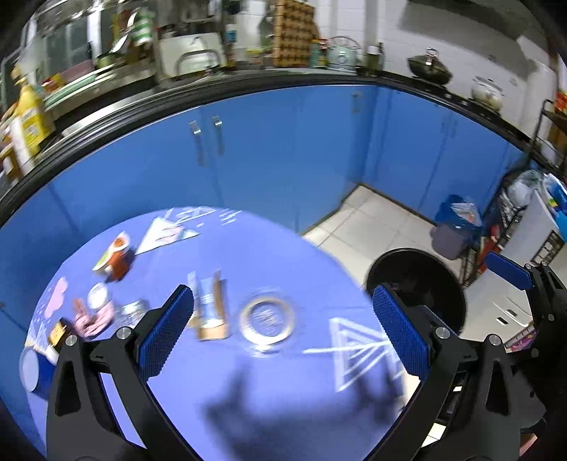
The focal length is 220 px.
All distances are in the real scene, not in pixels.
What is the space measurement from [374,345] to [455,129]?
1207mm

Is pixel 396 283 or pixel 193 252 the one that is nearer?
pixel 193 252

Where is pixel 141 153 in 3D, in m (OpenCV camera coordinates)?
(-0.289, -0.154, 0.361)

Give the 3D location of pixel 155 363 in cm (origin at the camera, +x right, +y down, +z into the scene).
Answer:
(-4.9, 5.2, 6.2)

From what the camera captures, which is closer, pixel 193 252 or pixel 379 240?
pixel 193 252

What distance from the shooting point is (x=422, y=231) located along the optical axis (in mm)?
1185

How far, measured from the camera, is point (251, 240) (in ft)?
1.047

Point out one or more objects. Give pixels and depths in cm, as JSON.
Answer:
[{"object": "desk", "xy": [283, 390], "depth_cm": 17.3}, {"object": "carton", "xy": [210, 308], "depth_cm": 23.4}]

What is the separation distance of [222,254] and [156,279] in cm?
10.2

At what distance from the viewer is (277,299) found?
0.814 ft

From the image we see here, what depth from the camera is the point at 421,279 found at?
41.2 cm

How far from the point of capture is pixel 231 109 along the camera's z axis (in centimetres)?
47.7

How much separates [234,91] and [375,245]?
3.276ft

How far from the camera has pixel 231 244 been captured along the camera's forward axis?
0.315 m

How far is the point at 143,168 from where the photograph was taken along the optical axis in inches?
15.06

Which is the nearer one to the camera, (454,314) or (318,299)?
(318,299)

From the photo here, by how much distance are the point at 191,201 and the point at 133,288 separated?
1.046 ft

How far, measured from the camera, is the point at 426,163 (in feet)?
3.437
